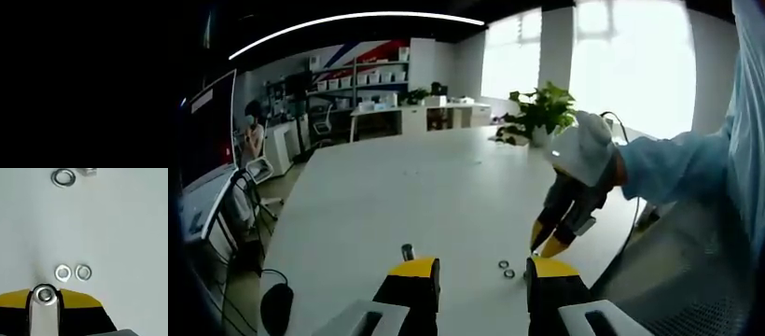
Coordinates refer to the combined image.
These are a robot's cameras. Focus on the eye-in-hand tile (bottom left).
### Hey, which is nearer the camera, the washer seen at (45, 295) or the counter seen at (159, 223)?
The washer

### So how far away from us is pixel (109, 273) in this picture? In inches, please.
Roughly 8.1 in

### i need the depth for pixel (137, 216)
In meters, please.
Roughly 0.236 m

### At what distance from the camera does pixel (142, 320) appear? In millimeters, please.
Roughly 198 mm

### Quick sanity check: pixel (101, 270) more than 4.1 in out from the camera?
Yes

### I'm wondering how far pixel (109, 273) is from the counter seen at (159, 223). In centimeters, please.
Roughly 11.1 cm

